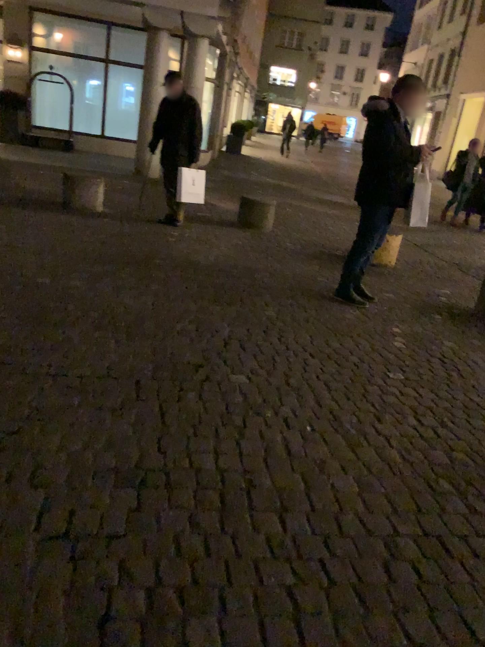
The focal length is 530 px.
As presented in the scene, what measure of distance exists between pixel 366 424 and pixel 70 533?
1460 millimetres

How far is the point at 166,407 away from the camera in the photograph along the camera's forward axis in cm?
241

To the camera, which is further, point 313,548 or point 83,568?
point 313,548

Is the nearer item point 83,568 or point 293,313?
point 83,568

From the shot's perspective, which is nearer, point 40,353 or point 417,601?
point 417,601

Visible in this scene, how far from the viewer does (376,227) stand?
4246mm

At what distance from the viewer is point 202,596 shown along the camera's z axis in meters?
1.47

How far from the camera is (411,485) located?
212 centimetres

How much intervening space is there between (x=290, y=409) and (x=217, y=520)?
2.96ft

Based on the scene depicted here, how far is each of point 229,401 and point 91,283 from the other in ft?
6.20

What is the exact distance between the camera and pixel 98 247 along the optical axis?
493 centimetres

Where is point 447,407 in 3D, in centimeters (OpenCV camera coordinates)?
(110, 49, 287)

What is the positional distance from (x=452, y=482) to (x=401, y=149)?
271 centimetres

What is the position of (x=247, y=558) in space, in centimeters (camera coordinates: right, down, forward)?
(2, 74, 162)

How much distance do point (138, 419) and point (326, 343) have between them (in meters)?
1.61

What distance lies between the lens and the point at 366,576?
1.63 metres

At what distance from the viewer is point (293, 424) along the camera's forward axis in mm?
2438

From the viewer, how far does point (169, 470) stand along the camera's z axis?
197cm

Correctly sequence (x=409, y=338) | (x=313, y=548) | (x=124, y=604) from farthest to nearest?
(x=409, y=338) > (x=313, y=548) > (x=124, y=604)

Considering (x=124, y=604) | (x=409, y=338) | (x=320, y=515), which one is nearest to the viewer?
(x=124, y=604)

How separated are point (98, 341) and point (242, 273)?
81.1 inches

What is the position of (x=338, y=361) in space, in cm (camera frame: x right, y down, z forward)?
(59, 28, 326)

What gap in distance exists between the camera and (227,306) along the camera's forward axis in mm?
3922
